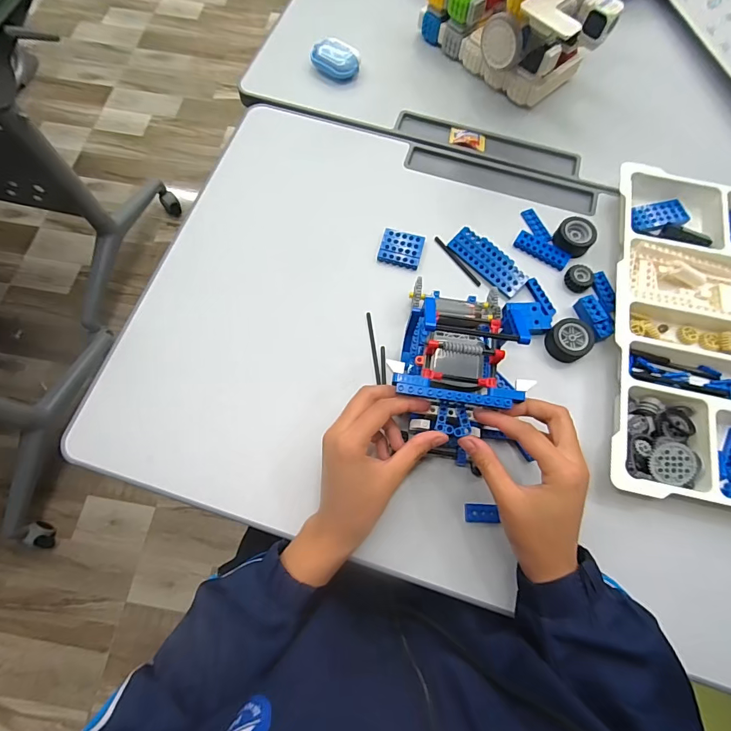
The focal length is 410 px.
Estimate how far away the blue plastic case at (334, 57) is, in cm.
55.9
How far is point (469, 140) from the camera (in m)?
0.529
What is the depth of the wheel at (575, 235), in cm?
47.1
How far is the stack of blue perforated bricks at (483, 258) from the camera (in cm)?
46.1
